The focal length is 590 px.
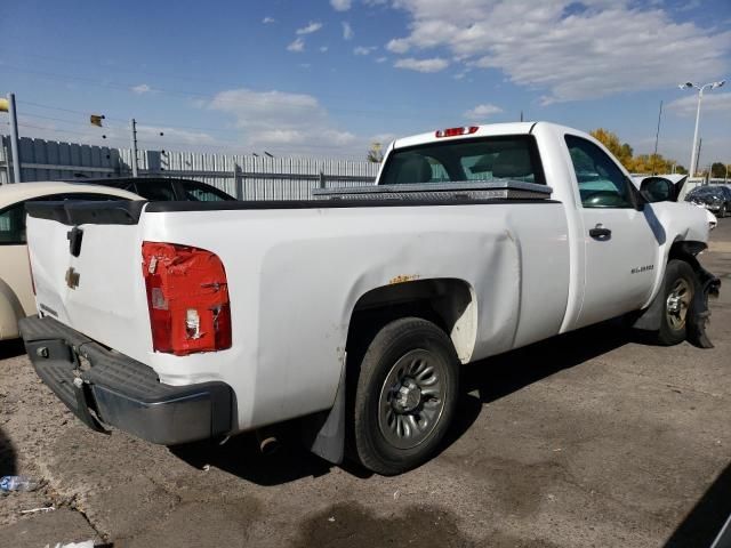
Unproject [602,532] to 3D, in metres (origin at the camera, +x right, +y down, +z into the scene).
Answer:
(1.12, 1.22, 2.78)

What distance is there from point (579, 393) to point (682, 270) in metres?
1.88

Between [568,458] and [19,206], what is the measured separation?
5.07 metres

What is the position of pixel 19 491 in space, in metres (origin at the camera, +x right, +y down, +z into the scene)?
(-1.87, 1.18, 3.19)

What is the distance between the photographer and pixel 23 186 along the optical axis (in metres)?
5.64

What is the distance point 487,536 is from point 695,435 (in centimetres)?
192

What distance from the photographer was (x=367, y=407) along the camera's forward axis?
296 cm

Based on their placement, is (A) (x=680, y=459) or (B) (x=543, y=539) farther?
(A) (x=680, y=459)

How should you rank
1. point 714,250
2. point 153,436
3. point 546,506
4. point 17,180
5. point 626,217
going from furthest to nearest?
point 714,250 → point 17,180 → point 626,217 → point 546,506 → point 153,436

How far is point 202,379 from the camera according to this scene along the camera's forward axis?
238 cm

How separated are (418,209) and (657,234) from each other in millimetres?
3024

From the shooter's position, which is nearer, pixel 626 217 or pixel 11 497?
pixel 11 497

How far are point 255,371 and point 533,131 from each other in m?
2.96

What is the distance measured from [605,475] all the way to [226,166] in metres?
15.5

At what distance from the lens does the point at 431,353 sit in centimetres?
328

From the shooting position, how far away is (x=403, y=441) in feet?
10.7

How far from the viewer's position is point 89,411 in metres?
2.72

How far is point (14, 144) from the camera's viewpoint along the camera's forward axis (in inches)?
403

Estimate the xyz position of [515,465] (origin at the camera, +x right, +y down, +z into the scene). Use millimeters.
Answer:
(880, 1121, 3443)

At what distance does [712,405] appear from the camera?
4352mm

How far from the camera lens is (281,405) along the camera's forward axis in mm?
2604

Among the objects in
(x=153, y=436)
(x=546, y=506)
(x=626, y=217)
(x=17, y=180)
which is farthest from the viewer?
(x=17, y=180)
